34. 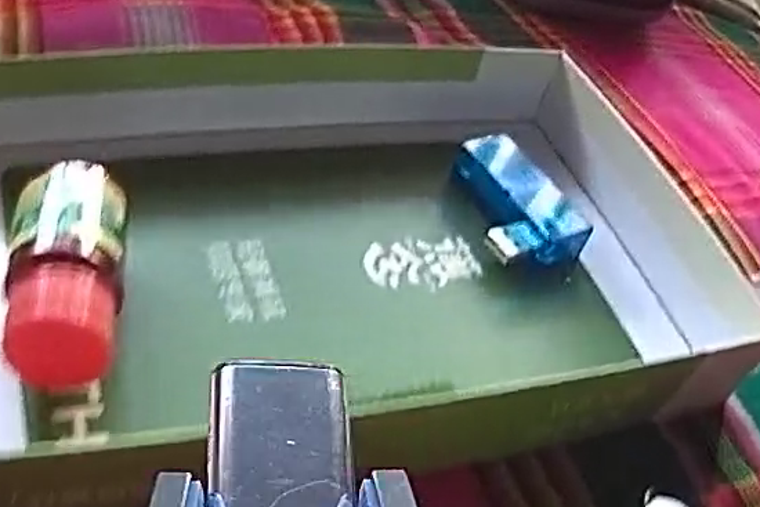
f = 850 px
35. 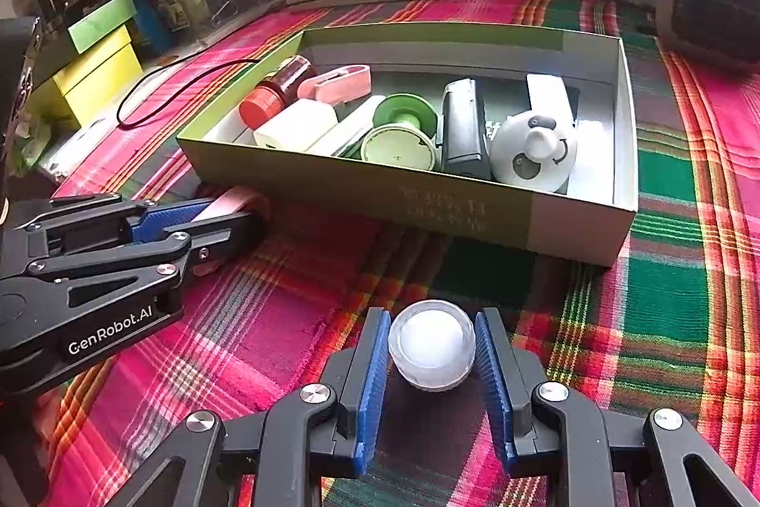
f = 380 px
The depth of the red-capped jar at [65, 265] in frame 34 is 201 millimeters.
